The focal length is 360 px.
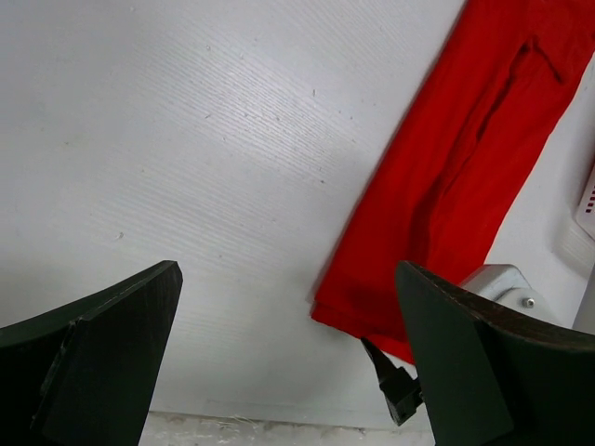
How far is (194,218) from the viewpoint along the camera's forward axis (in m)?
0.26

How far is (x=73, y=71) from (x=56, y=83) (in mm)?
12

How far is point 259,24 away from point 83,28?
0.11 meters

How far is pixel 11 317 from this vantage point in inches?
8.36

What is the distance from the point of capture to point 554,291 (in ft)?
1.94

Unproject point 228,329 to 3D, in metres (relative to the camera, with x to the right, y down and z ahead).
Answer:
(-0.057, 0.081, 0.290)

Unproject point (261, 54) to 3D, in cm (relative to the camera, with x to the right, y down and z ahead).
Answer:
(-2.8, -12.7, 26.4)

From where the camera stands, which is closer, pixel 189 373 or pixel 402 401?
pixel 402 401

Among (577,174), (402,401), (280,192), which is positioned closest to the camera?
(402,401)

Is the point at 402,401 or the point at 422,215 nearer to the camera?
the point at 402,401

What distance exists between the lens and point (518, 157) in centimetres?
45.6

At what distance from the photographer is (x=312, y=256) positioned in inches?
12.63

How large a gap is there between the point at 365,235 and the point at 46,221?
0.25 meters

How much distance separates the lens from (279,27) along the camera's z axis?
0.877 ft

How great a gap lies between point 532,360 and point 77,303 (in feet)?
0.35

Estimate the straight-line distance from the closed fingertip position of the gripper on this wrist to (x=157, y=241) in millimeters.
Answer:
135

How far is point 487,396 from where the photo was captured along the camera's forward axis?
0.258ft

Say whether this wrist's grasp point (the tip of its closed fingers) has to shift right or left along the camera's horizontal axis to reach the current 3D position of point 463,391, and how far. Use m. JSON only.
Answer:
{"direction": "right", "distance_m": 0.047}

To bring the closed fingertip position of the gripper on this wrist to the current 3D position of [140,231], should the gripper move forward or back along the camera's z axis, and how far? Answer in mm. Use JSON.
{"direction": "forward", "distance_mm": 93}

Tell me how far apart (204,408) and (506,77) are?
1.513 feet

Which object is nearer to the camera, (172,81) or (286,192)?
(172,81)

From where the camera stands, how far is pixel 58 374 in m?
0.07

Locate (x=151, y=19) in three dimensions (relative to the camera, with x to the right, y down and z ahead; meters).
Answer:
(-0.092, -0.129, 0.223)

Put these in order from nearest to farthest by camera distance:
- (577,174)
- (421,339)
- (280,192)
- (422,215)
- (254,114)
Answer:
1. (421,339)
2. (254,114)
3. (280,192)
4. (422,215)
5. (577,174)

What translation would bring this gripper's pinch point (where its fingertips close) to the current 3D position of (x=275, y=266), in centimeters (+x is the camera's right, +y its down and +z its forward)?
(-1.4, 1.5, 15.3)

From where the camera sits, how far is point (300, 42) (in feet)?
0.91

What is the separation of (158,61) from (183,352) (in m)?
0.20
